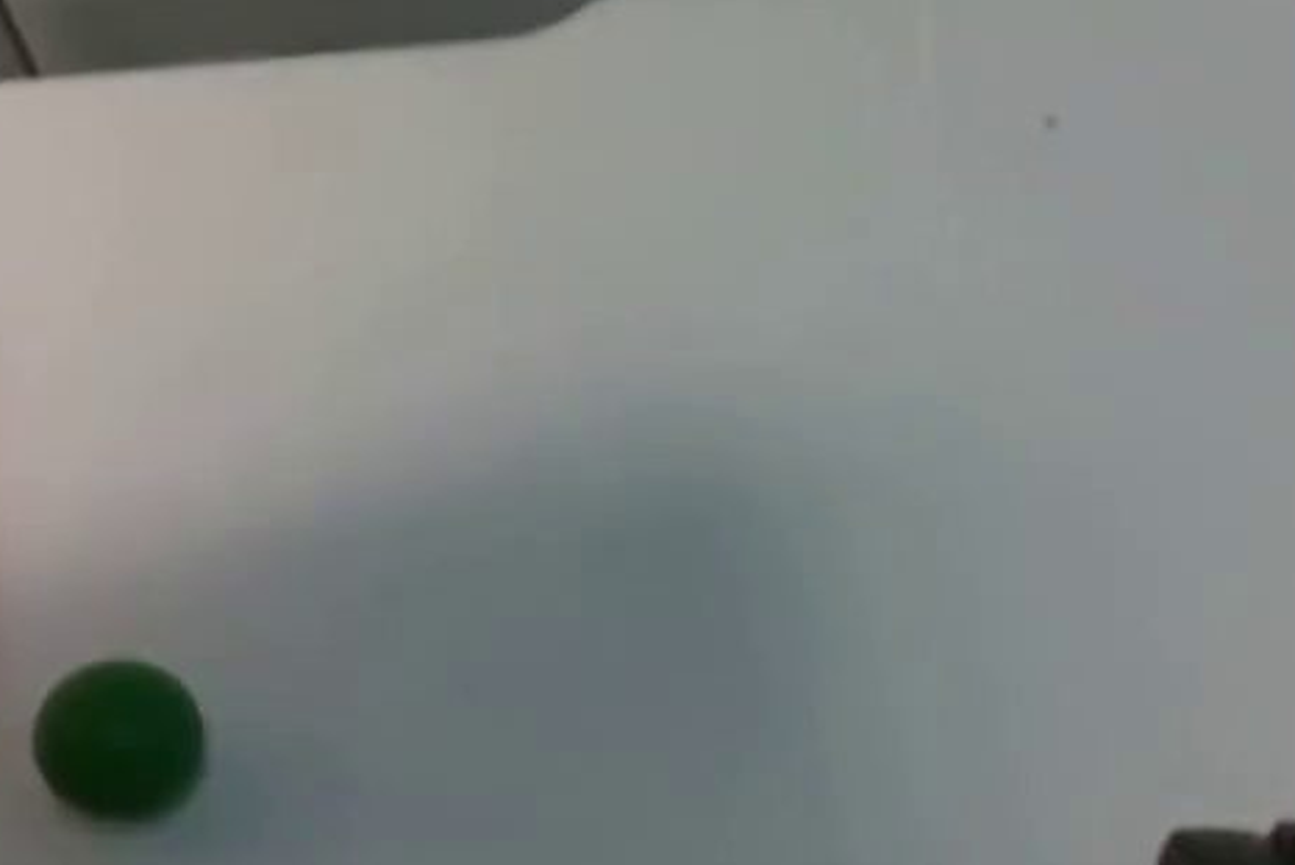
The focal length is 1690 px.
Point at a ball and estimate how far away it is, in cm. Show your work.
Location: (115, 735)
Opposite edges: (34, 741), (207, 741)
Apparent size = 207 − 34 = 173 px
Real size ≈ 4.4 cm
Depth = focal length × real size ÷ apparent size = 1690 × 4.4 ÷ 173 = 43.0 cm
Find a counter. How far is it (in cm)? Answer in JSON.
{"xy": [848, 471], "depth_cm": 53.0}
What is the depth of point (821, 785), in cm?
45.5
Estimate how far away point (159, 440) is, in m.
0.570
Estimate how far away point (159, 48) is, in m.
0.799
